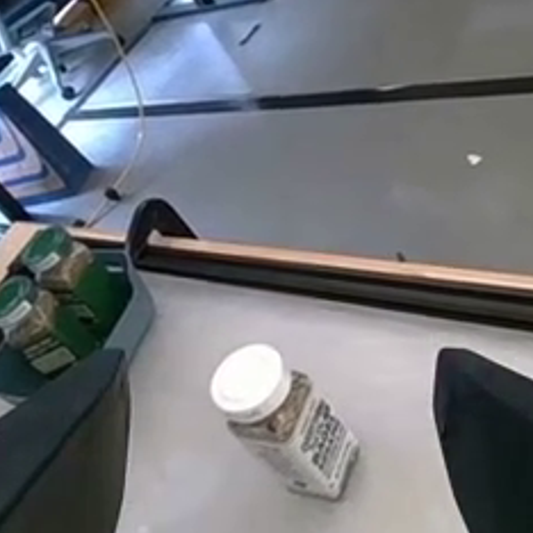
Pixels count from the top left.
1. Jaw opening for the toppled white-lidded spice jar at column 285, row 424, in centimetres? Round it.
Approx. 5 cm.
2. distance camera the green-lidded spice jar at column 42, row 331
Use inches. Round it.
Approx. 24 in.
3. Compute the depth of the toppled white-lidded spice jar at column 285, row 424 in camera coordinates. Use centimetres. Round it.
Approx. 41 cm.
